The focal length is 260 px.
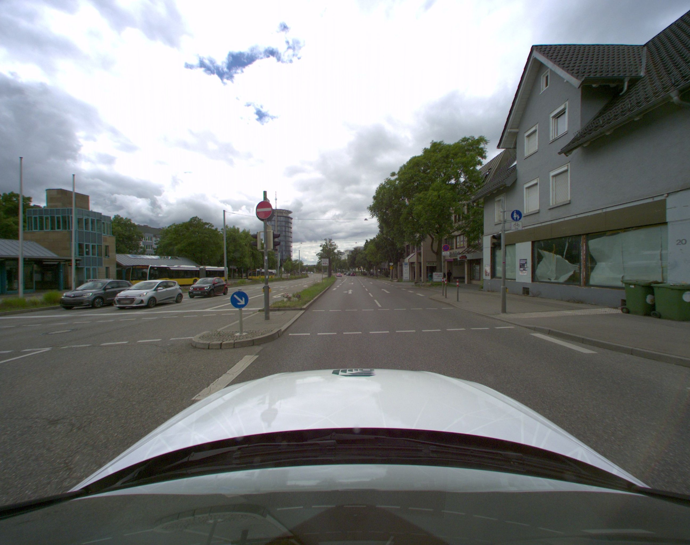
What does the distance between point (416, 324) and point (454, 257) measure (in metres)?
29.9

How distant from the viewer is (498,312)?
9.20 m

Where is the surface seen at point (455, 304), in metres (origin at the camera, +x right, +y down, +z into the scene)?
(4.80, 1.52, 11.76)

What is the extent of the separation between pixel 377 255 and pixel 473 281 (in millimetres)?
32629

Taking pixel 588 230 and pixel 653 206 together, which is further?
pixel 588 230

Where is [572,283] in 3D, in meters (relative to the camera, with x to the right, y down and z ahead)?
(9.57, 0.53, 11.08)

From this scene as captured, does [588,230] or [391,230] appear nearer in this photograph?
[588,230]

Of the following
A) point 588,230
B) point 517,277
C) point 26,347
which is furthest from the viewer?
point 517,277

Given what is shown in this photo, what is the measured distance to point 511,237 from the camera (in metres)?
15.0

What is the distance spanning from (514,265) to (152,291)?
20454mm

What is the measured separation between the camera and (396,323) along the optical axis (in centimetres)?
766

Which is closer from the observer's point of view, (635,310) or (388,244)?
(635,310)

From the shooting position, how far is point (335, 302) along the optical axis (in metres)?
13.9

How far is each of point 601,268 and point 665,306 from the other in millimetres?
3104

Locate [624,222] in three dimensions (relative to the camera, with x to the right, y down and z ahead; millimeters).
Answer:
(9373, -1626, 8798)

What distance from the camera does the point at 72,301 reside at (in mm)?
13531

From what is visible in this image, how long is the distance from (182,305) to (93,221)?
26.3 metres

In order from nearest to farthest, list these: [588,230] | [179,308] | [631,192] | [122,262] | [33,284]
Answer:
1. [631,192]
2. [588,230]
3. [179,308]
4. [33,284]
5. [122,262]

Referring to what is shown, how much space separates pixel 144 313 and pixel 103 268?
28530 millimetres

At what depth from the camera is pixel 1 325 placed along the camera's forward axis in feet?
30.2

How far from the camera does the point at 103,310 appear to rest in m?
13.2

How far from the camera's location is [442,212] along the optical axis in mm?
21763

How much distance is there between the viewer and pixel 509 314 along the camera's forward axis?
28.3ft
